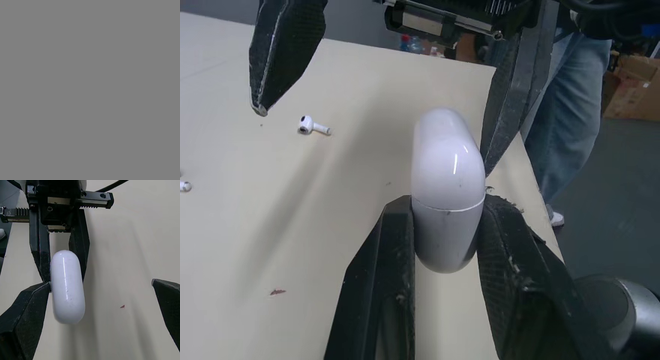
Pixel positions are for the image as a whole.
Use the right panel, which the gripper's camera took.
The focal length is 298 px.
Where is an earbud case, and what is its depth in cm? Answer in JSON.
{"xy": [446, 168], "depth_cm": 7.5}
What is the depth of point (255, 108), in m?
0.093
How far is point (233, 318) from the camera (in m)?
0.148
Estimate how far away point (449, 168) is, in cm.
7.5
